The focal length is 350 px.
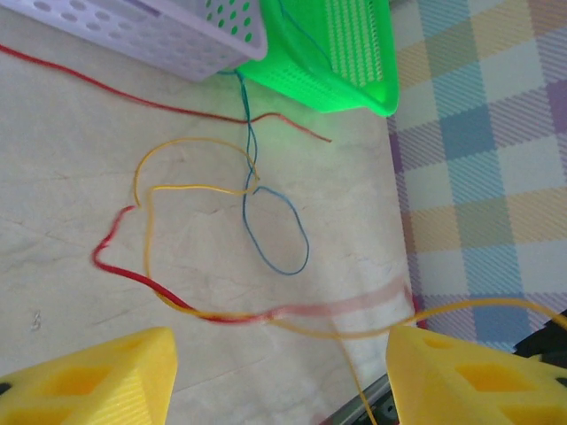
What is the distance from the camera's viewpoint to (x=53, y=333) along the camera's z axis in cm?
21.0

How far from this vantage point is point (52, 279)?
0.701ft

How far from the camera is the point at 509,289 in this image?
618 mm

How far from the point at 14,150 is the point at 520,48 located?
2.495ft

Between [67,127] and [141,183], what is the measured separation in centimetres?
6.2

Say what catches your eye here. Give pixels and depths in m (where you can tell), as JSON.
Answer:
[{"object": "purple basket", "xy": [160, 30], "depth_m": 0.240}, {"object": "blue cable", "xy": [306, 243]}, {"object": "red cable", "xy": [134, 277]}, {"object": "yellow cable", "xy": [187, 187]}]

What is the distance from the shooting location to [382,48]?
0.470m

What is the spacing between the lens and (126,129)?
26.6 centimetres

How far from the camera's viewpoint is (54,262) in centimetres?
21.6

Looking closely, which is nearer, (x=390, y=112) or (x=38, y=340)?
(x=38, y=340)

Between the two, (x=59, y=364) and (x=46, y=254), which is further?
(x=46, y=254)

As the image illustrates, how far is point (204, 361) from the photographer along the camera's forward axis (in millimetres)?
286

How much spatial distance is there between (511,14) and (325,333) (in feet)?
2.143

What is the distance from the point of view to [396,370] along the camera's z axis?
0.088 metres

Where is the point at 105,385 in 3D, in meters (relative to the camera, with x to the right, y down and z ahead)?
(-0.032, 0.031, 0.063)

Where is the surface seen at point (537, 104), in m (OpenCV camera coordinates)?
(0.448, -0.190, 0.596)

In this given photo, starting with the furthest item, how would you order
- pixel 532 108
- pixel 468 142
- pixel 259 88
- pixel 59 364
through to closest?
pixel 468 142, pixel 532 108, pixel 259 88, pixel 59 364
